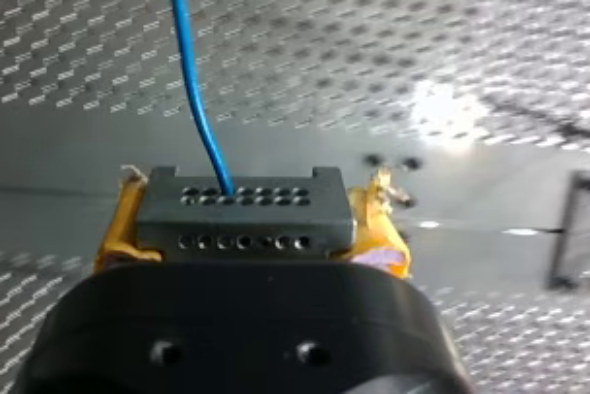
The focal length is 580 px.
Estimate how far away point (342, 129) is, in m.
0.443
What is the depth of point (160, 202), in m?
0.117
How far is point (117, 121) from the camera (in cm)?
43.9
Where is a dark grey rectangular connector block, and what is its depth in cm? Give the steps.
Location: (286, 216)
Opposite edges: (140, 213), (350, 213)
Span in the image = 350 − 140 = 210 px
Real span ≈ 4.1 cm
Depth = focal length × real span ÷ span in the image = 580 × 4.1 ÷ 210 = 11.3 cm
